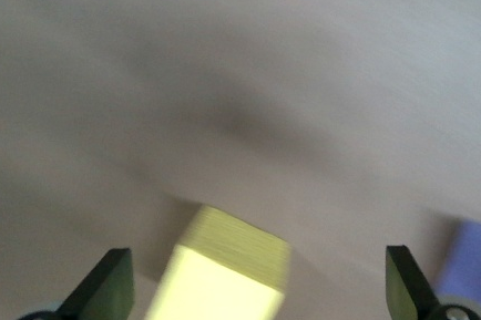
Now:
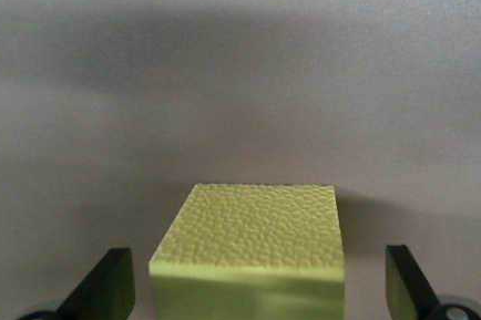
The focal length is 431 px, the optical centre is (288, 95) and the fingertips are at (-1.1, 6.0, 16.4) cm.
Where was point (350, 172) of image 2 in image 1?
[302, 240]
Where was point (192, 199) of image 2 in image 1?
[206, 216]
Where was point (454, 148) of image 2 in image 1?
[367, 249]
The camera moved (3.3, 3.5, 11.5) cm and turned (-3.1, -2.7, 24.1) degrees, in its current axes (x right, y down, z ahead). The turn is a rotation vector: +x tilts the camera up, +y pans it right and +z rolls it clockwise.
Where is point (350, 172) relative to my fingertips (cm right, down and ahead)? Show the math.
Match in image 1: (302, 240)
Lens distortion: small
Without the rotation = (302, 240) rotated by (3.1, 2.7, -24.1) degrees = (374, 194)
Disparity in x = 374 − 350 = 24 px
Pixels from centre = 374 − 288 = 86 px
Depth = (focal length × move right − pixels from centre × move ahead) ÷ disparity = (431 × 3.3 − 86 × 11.5) ÷ 24 = (1422.3 − 989) ÷ 24 = 433.3 ÷ 24 = 18.1 cm
Right of the camera = (x − centre x) × depth ÷ focal length = (350 − 288) × 18.1 ÷ 431 = 2.6 cm
Down from the camera = (y − centre y) × depth ÷ focal length = (172 − 95) × 18.1 ÷ 431 = 3.2 cm
From the fingertips = (right, down, depth) − fingertips = (2.6, 3.2, 18.1) − (-1.1, 6.0, 16.4) = (3.7, -2.8, 1.7) cm
Between the fingers? no
